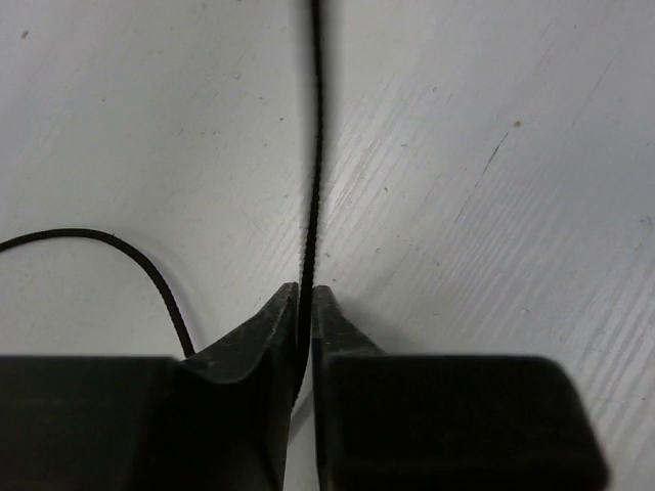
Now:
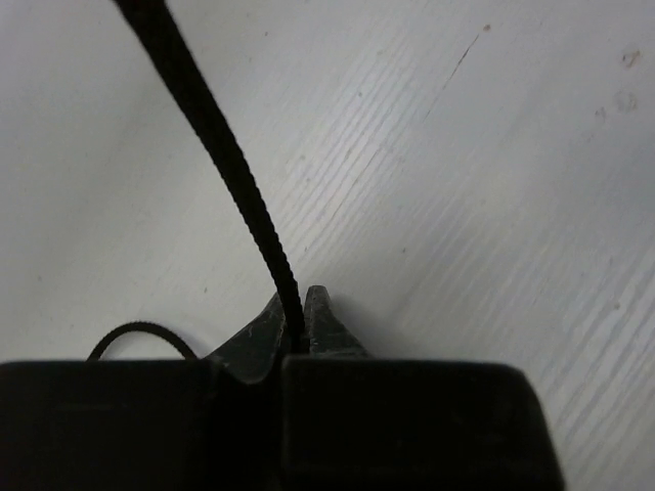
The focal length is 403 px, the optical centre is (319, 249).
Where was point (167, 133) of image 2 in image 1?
[179, 219]
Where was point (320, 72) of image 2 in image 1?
[342, 162]
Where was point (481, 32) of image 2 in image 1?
[511, 128]
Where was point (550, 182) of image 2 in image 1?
[597, 292]
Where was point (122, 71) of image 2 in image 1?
[128, 150]
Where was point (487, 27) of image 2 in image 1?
[517, 123]
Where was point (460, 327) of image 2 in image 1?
hidden
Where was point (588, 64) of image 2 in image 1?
[627, 168]
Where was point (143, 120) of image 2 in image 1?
[153, 204]
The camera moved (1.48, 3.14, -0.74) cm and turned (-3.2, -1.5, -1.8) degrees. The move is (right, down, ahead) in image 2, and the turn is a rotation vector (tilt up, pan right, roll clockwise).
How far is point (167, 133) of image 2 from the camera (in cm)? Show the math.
Same point in image 1: (179, 219)
Lens distortion: small
Without the rotation = (179, 219) rotated by (3.2, 1.5, 1.8) degrees = (191, 192)
Parallax in y = 192 - 133 = 59 px
Pixels from centre = 192 - 249 = -57 px
Depth = (focal length * move down - pixels from centre * move ahead) / parallax = (403 * 3.14 - (-57) * (-0.74)) / 59 = (1265.42 - 42.18) / 59 = 1223.24 / 59 = 20.7 cm
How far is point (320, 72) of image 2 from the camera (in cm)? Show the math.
Same point in image 1: (342, 162)
Lens distortion: small
Without the rotation = (342, 162) rotated by (3.2, 1.5, 1.8) degrees = (356, 139)
Parallax in y = 139 - 72 = 67 px
Pixels from centre = 139 - 249 = -110 px
Depth = (focal length * move down - pixels from centre * move ahead) / parallax = (403 * 3.14 - (-110) * (-0.74)) / 67 = (1265.42 - 81.4) / 67 = 1184.02 / 67 = 17.7 cm
